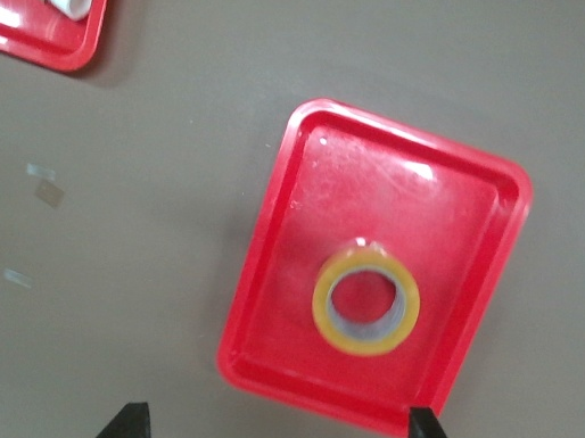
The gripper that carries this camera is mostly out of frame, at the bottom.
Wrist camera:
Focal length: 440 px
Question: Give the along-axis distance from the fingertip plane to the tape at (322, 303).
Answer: 30.1 cm in the pointing direction.

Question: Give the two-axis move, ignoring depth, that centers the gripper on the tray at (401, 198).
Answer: Needs 11.1 cm right and 8.6 cm up to point at the tray at (401, 198).

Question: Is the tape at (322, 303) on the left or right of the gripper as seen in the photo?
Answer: Going by the photo, right.

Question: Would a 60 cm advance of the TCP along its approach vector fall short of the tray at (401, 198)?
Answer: no

